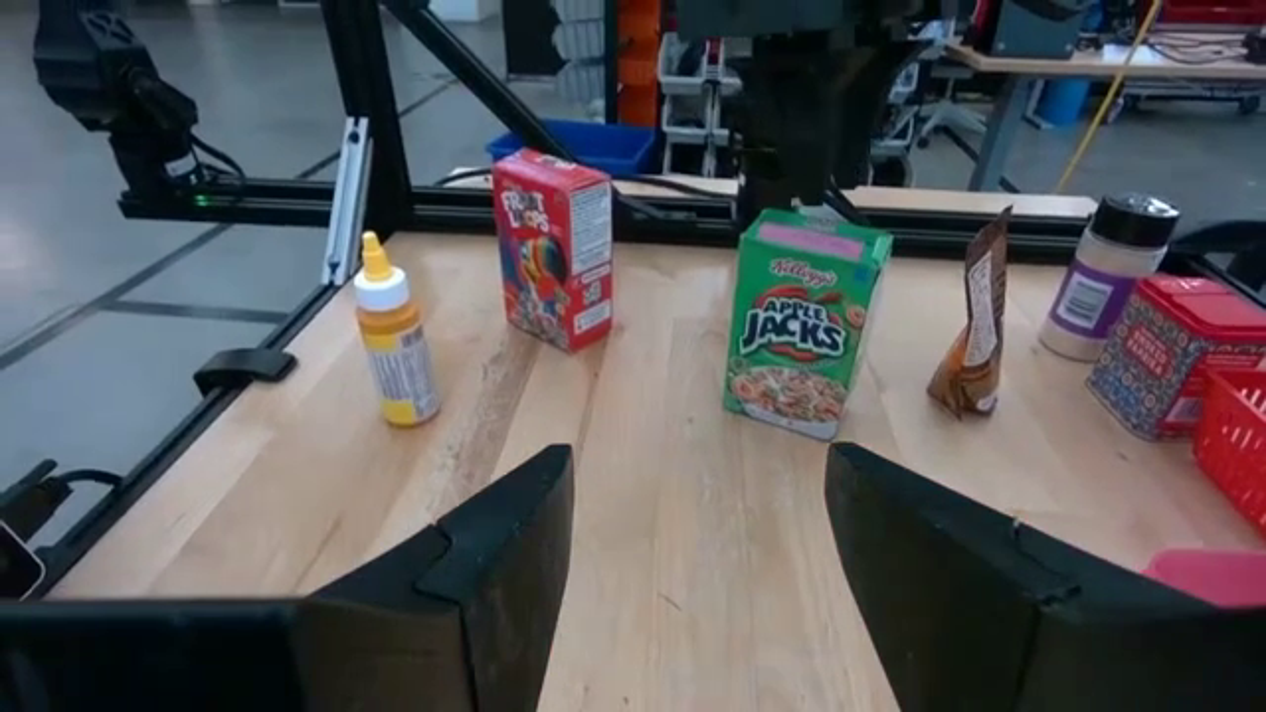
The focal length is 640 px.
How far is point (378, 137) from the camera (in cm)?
57.3
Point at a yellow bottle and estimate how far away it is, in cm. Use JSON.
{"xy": [396, 331], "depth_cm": 35.4}
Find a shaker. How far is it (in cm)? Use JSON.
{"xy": [1112, 277], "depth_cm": 42.1}
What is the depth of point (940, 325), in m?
0.496
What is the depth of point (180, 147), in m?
0.630
